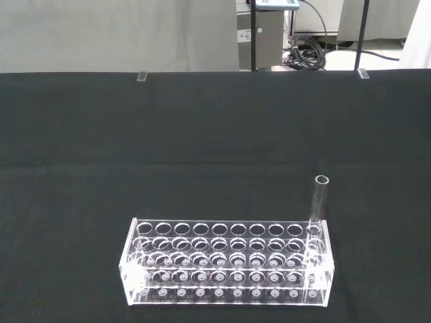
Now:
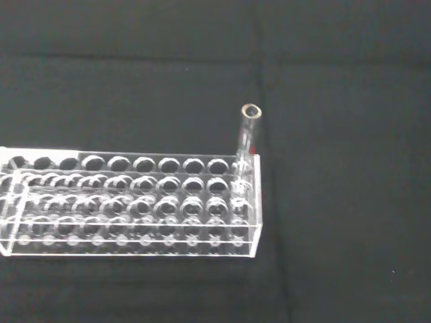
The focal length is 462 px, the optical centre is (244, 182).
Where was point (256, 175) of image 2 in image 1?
[325, 234]
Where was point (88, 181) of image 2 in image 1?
[194, 243]
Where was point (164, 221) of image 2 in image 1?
[252, 273]
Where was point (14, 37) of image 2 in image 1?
[127, 150]
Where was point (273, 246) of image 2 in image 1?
[342, 298]
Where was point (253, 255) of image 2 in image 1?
[325, 304]
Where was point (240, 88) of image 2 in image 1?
[302, 181]
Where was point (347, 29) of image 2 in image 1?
[384, 136]
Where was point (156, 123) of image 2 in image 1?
[238, 207]
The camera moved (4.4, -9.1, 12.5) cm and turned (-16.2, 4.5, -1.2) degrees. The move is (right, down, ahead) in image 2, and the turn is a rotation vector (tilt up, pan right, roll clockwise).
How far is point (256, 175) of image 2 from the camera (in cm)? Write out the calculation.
Same point in image 1: (325, 234)
Lens distortion: small
With the camera's turn undone = (325, 234) rotated by (16.2, -4.5, 1.2) degrees = (289, 104)
Disparity in y = 104 - 175 = -71 px
Pixels from centre = 104 - 182 = -78 px
Depth = (focal length * move down - pixels from centre * move ahead) / disparity = (462 * (-9.1) - (-78) * 12.5) / (-71) = (-4204.2 - (-975)) / (-71) = -3229.2 / (-71) = 45.5 cm
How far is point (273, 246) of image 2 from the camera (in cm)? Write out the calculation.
Same point in image 1: (342, 298)
Lens distortion: small
With the camera's turn undone = (342, 298) rotated by (16.2, -4.5, 1.2) degrees = (301, 166)
Disparity in y = 166 - 246 = -80 px
Pixels from centre = 166 - 182 = -16 px
Depth = (focal length * move down - pixels from centre * move ahead) / disparity = (462 * (-9.1) - (-16) * 12.5) / (-80) = (-4204.2 - (-200)) / (-80) = -4004.2 / (-80) = 50.1 cm
